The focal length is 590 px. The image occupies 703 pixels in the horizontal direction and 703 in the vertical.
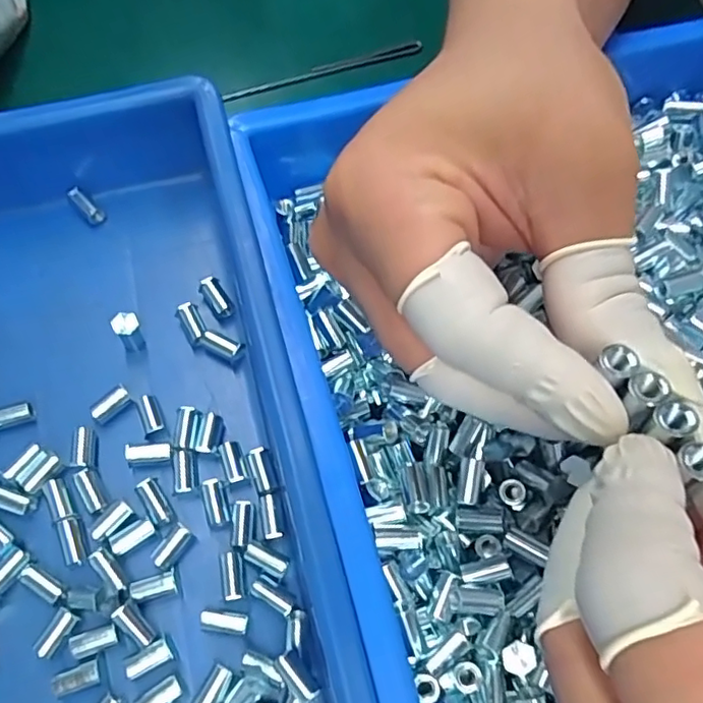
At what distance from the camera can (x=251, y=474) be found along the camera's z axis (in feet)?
0.73

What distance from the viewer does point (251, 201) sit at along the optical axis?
242 millimetres

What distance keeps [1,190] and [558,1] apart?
0.24m

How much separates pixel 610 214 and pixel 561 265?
0.052ft

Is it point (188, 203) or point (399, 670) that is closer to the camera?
point (399, 670)

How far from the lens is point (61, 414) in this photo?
9.17 inches

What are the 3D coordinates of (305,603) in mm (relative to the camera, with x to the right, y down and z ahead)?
(-17, 91, 204)

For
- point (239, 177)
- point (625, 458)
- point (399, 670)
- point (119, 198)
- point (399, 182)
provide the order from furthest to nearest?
point (119, 198)
point (239, 177)
point (399, 670)
point (399, 182)
point (625, 458)

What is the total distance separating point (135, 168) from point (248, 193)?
0.08 meters

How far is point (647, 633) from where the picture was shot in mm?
91

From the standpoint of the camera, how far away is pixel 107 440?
0.23 metres

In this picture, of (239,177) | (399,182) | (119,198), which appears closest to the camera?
(399,182)

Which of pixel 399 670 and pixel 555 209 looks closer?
pixel 555 209

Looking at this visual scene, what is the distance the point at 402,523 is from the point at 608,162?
0.13m

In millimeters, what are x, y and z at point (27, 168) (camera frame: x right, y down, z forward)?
(-147, -82, 267)

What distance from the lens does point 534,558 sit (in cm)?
19.8

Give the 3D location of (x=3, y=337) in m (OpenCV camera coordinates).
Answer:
(-0.154, -0.006, 0.254)

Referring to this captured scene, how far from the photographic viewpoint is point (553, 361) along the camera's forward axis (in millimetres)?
136

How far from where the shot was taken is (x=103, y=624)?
19.4 cm

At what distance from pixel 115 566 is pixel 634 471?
0.569 ft

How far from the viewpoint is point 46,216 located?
0.926 feet

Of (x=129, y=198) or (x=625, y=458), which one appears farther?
(x=129, y=198)

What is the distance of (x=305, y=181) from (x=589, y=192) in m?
0.17
